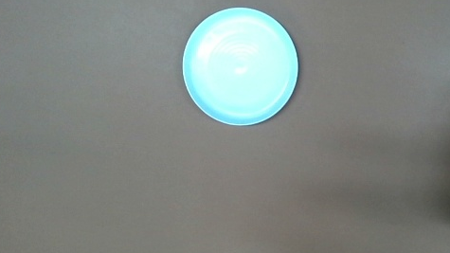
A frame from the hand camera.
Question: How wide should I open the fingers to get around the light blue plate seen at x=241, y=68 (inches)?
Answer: Looks like 7.3 in.

